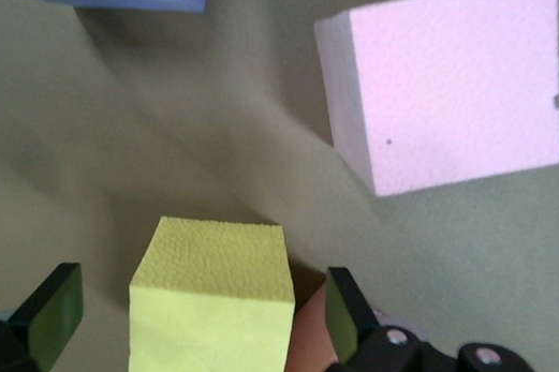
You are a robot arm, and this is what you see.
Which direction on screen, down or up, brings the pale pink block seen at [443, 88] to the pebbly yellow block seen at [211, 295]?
down

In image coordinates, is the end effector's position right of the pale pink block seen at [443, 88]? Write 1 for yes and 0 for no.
0

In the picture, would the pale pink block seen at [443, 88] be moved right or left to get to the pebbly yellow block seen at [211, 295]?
left

